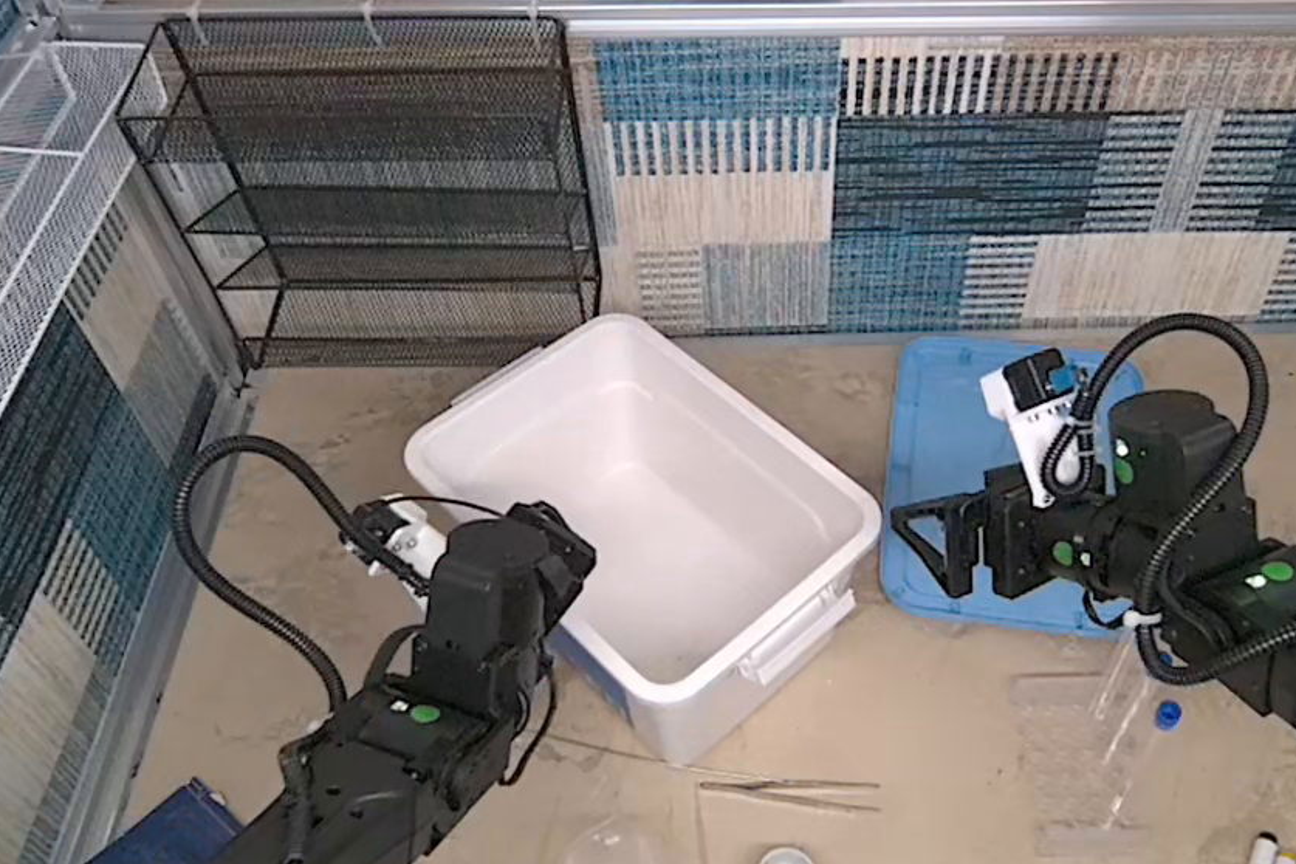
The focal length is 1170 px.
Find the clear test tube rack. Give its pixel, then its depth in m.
(1089, 788), 0.909 m
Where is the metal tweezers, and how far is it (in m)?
(799, 790), 0.918 m
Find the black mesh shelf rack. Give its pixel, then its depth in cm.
(308, 163), 110.6 cm
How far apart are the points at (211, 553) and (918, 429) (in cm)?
67.4
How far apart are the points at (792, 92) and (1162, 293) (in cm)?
47.1
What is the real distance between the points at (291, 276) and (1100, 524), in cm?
84.4
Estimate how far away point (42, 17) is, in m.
0.937
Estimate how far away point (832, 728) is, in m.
0.956
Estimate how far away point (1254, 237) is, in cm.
120.7
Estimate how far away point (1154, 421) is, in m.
0.643
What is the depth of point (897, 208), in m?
1.168
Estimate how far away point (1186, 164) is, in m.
1.135
